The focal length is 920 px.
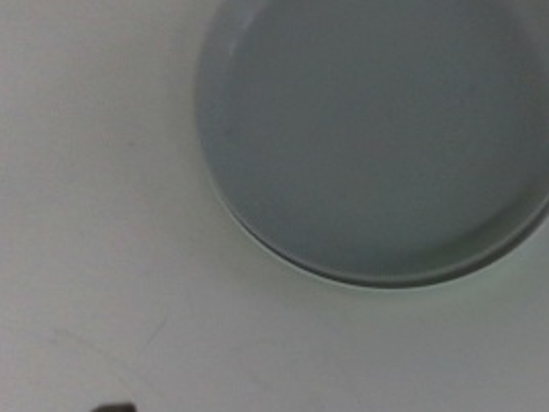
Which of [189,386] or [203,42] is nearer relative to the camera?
[189,386]

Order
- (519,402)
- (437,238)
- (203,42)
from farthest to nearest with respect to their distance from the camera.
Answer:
(203,42)
(437,238)
(519,402)

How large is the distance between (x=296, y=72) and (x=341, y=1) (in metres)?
0.05

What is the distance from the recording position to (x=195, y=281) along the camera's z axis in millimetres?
443

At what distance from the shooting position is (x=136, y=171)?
0.47 meters

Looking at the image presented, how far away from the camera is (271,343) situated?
42.5 cm

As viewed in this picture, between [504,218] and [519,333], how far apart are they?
5.5 centimetres

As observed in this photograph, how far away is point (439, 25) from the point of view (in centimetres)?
48.5

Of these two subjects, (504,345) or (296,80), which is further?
(296,80)

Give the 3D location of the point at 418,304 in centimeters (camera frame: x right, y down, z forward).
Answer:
(6.7, 4.6, 42.6)

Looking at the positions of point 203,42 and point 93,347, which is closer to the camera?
point 93,347

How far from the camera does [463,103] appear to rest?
0.47 meters

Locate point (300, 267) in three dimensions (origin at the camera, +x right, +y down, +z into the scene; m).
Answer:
(0.012, 0.028, 0.426)

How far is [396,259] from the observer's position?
426mm

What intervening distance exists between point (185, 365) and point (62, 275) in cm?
7.5

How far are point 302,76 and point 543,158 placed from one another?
5.16 inches

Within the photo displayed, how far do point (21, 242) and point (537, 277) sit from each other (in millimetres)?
244

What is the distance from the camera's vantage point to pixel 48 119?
1.617 feet

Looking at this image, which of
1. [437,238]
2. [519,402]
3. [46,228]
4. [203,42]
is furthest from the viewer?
[203,42]

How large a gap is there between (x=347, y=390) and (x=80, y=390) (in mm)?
117

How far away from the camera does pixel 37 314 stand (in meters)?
0.44

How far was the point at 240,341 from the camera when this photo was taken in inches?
16.83

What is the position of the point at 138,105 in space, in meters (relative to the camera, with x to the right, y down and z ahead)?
(-0.068, -0.051, 0.493)
